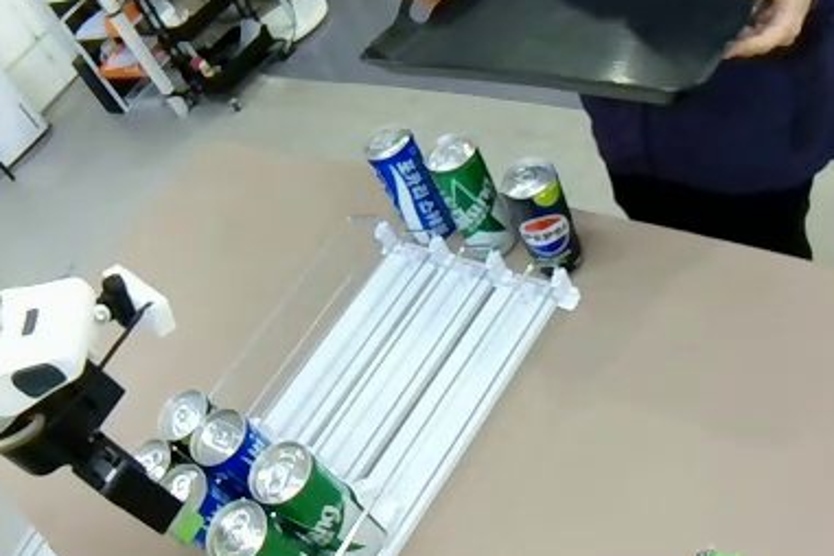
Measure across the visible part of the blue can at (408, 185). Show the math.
True size ≈ 12.4 cm
Endpoints: (381, 131), (433, 235)
Size in the image = √((433 − 381)² + (235 − 131)²) = 116 px
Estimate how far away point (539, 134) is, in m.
2.22
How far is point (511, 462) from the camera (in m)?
0.66
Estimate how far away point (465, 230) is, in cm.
77.9
